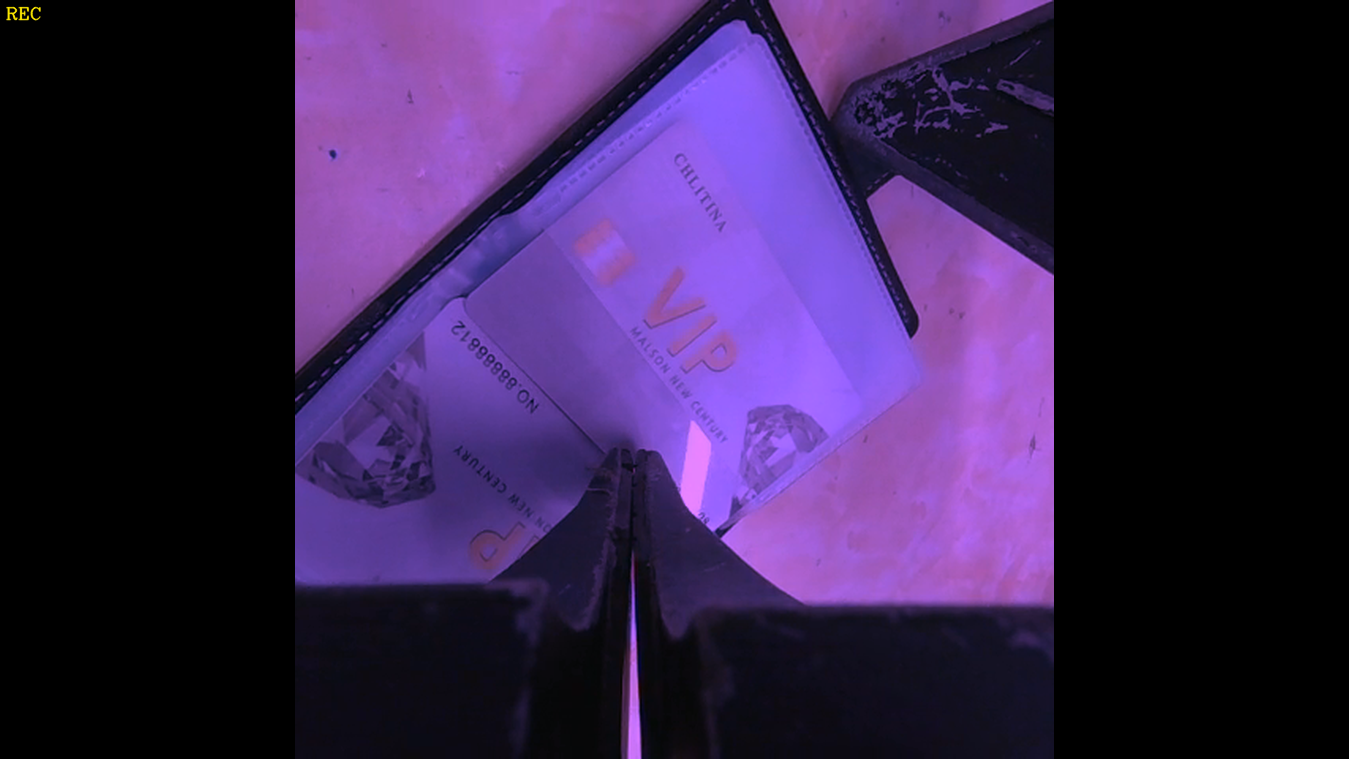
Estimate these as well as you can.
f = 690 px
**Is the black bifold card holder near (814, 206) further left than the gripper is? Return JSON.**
{"answer": false}

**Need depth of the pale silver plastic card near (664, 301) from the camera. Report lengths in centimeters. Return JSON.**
{"answer_cm": 14.3}

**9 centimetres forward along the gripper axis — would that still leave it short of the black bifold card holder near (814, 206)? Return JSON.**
{"answer": false}

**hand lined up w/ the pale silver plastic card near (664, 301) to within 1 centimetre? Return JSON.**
{"answer": false}

